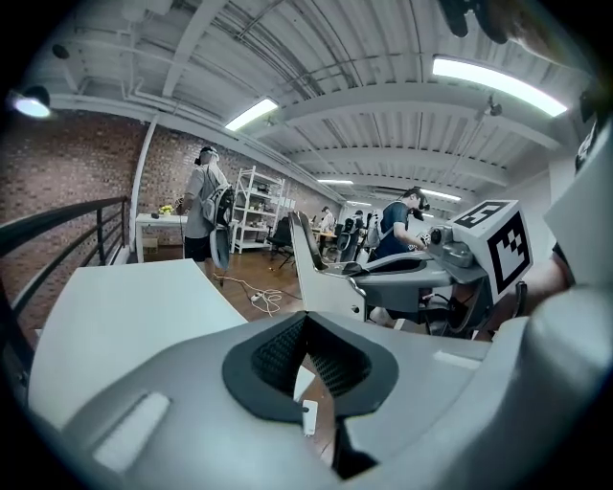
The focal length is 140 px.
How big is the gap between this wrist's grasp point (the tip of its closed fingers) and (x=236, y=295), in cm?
190.4

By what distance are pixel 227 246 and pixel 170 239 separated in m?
2.17

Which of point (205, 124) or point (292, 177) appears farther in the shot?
point (292, 177)

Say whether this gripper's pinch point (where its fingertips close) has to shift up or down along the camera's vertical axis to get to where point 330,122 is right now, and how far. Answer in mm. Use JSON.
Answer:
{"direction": "up", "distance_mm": 2268}

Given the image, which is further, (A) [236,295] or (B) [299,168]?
(B) [299,168]

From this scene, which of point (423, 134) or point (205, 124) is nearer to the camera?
point (423, 134)

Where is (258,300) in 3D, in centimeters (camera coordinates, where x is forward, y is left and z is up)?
(168.1, 59.1, -74.5)

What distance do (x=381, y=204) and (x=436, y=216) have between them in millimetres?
1936

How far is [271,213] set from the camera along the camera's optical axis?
361.2 cm

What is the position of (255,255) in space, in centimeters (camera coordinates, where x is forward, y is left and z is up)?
(330.4, 118.9, -32.1)

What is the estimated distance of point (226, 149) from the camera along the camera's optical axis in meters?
2.78

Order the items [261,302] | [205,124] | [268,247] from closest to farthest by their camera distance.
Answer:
[261,302] < [205,124] < [268,247]

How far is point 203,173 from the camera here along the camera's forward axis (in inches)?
39.54

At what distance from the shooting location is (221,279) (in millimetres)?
1845

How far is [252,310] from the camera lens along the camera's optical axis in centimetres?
148.5

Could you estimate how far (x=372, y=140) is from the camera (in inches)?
94.89

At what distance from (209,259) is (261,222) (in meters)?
2.46

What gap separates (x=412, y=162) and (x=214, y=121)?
3.80 meters

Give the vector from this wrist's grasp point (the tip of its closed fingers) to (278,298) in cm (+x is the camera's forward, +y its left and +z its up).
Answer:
(174.5, 37.6, -71.2)

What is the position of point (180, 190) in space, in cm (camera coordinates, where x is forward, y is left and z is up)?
(227.0, 249.8, 101.5)

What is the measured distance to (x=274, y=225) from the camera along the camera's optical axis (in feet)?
12.52

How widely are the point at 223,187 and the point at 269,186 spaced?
287.3 cm

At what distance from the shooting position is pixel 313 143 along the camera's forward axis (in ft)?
10.36

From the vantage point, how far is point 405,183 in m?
3.46

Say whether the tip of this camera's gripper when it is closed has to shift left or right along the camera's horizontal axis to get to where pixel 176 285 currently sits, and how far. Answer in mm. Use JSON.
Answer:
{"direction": "left", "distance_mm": 504}

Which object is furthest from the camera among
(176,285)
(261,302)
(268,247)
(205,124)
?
(268,247)

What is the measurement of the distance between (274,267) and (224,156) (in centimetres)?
278.2
